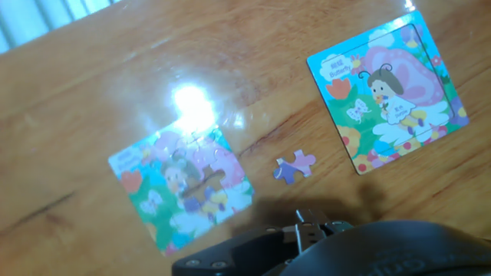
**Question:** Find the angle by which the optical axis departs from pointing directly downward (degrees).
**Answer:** ~5 degrees.

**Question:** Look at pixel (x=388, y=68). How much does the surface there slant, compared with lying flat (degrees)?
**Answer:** ~1 degree.

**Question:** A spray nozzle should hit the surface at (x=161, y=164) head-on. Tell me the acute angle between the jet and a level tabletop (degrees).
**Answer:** ~90 degrees.

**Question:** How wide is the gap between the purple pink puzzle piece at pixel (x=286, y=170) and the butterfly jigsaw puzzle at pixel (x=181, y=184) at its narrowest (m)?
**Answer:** ~0.028 metres.

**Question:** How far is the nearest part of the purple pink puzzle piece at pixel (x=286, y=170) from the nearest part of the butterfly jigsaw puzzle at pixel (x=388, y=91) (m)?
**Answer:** ~0.037 metres.

